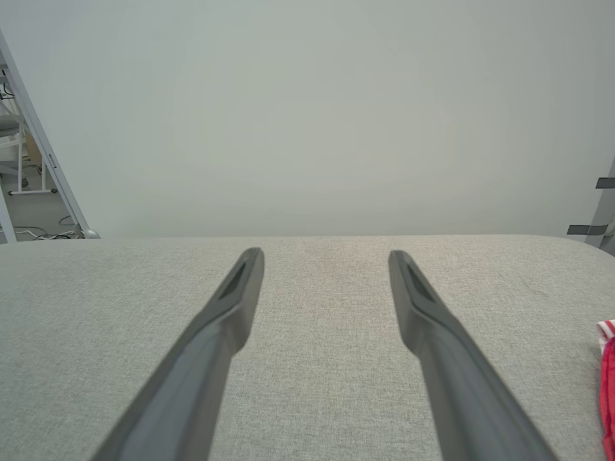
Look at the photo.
<question>Estimate the camera's range to the spot at pixel (29, 372).</question>
<answer>Approximately 27.9 centimeters.</answer>
<question>Estimate the distance that separates the spot at pixel (29, 372) and the spot at pixel (359, 144).</question>
<answer>Roughly 55.0 centimeters in a straight line.</answer>
<question>Range to the spot at pixel (163, 95)?</question>
<answer>Maybe 62.4 centimeters.</answer>
<question>What's the distance between the spot at pixel (275, 133) and the spot at pixel (163, 95)?</question>
<answer>Looks like 23.9 centimeters.</answer>
<question>Distance of the spot at pixel (551, 138) from the lens?</question>
<answer>Approximately 50.9 centimeters.</answer>
<question>Distance of the spot at pixel (359, 144) from the lens?</question>
<answer>58.8 centimeters.</answer>
<question>Which is closer to where the photo was taken from, the spot at pixel (483, 411) or the spot at pixel (508, 295)?</question>
<answer>The closer one is the spot at pixel (483, 411).</answer>
<question>What's the range from the camera to the spot at pixel (275, 133)?</question>
<answer>The camera is 61.4 centimeters from the spot at pixel (275, 133).</answer>
